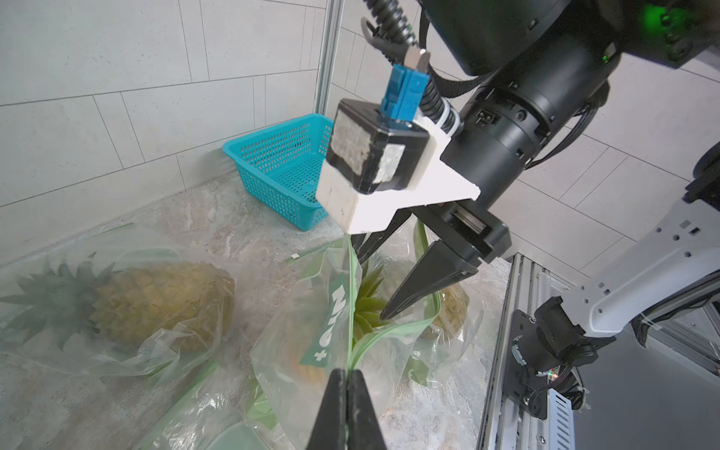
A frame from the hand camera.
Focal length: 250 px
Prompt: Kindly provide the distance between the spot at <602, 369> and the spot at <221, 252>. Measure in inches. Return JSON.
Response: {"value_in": 30.8}

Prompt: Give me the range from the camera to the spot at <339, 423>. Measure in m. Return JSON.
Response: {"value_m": 0.066}

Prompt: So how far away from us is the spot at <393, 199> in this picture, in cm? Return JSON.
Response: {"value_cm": 10.8}

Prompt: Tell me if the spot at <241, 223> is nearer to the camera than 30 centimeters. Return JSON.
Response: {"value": false}

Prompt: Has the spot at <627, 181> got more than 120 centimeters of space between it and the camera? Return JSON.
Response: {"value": false}

